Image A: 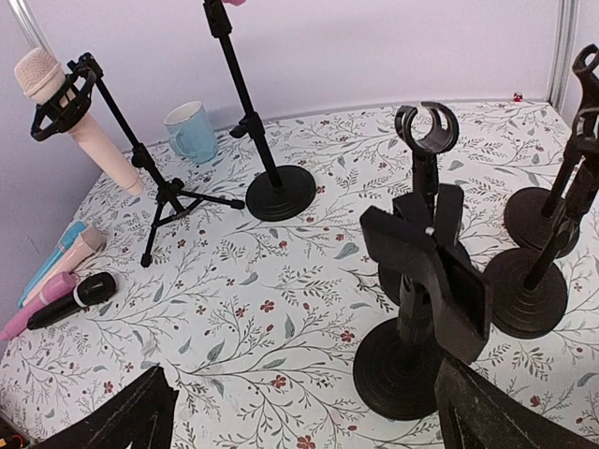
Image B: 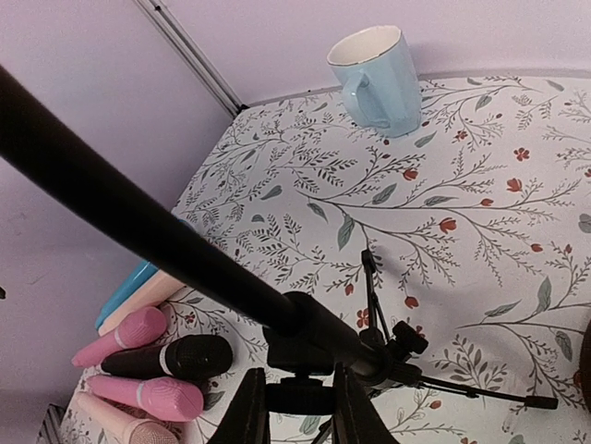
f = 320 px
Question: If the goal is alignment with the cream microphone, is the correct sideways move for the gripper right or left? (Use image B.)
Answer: Left.

